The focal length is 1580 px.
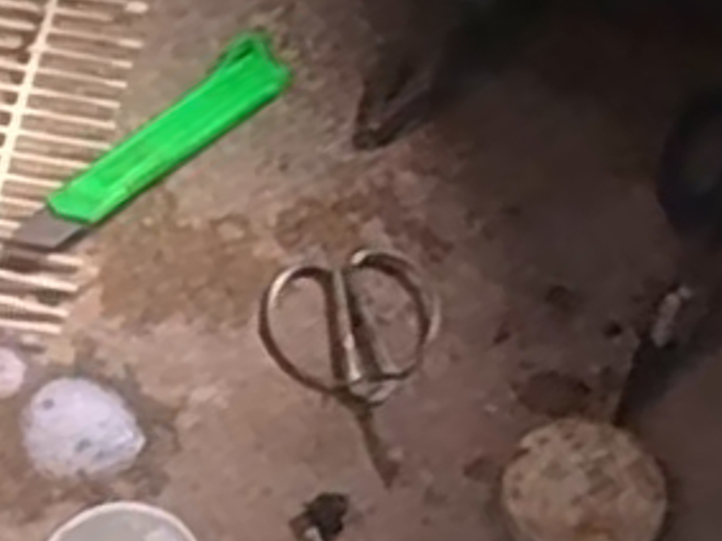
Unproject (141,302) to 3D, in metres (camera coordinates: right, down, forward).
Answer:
(-0.086, 0.012, 0.626)

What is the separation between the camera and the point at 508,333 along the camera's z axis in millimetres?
622

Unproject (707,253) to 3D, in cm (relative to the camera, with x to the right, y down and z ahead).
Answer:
(13.9, -0.7, 63.5)

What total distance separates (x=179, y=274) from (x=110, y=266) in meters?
0.028

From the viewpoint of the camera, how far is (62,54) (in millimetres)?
689

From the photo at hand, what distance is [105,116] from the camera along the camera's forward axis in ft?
2.243

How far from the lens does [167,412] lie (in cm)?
59.7

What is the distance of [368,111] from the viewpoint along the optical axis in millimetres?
690

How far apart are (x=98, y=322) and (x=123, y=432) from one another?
0.171ft

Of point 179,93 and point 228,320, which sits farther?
point 179,93

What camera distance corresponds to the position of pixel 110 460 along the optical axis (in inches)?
22.90

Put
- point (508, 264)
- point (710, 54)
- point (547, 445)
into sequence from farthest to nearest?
point (710, 54) → point (508, 264) → point (547, 445)

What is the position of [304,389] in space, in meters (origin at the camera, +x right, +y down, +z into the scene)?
(-0.021, 0.045, 0.604)

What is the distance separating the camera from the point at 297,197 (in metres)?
0.664

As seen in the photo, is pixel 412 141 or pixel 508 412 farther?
pixel 412 141

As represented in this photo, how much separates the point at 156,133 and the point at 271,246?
0.227 ft

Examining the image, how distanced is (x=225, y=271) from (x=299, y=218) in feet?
0.135

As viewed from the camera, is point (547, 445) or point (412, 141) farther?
point (412, 141)

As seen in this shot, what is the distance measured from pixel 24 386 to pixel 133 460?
55 millimetres

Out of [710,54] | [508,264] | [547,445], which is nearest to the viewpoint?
[547,445]

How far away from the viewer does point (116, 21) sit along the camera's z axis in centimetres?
70.6

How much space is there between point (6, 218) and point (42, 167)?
31 millimetres

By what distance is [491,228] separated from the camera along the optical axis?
0.657 m
